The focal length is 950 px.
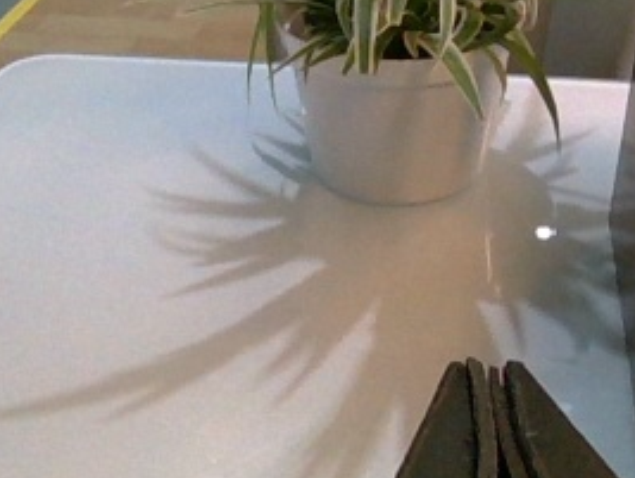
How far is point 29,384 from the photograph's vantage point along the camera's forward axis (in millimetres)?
575

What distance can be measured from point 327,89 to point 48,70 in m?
0.37

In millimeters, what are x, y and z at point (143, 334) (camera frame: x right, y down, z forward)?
(-107, 59, 604)

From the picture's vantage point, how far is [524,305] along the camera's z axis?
0.61 meters

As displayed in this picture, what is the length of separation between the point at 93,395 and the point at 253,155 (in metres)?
0.27

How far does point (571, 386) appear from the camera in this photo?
1.800ft

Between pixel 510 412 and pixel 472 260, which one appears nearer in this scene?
pixel 510 412

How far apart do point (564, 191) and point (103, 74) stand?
443 mm

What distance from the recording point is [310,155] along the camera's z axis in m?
0.77

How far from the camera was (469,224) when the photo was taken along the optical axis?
682mm

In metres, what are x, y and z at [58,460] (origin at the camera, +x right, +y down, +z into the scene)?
(-0.138, 0.118, 0.527)

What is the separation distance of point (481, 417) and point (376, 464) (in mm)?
438

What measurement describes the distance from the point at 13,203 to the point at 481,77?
36.1 cm

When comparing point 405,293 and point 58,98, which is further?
point 58,98

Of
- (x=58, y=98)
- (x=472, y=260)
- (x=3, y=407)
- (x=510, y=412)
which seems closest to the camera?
(x=510, y=412)

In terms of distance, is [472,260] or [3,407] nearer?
[3,407]

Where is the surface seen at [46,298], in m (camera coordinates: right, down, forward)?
(-0.175, 0.038, 0.637)

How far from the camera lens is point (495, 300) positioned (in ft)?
2.01

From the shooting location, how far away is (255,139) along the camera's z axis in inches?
31.07

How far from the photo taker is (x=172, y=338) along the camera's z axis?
23.57 inches

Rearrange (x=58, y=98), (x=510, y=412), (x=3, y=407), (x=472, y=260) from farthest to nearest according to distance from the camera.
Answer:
(x=58, y=98), (x=472, y=260), (x=3, y=407), (x=510, y=412)

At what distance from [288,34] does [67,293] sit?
0.748ft

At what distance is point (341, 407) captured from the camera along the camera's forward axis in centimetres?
54.5
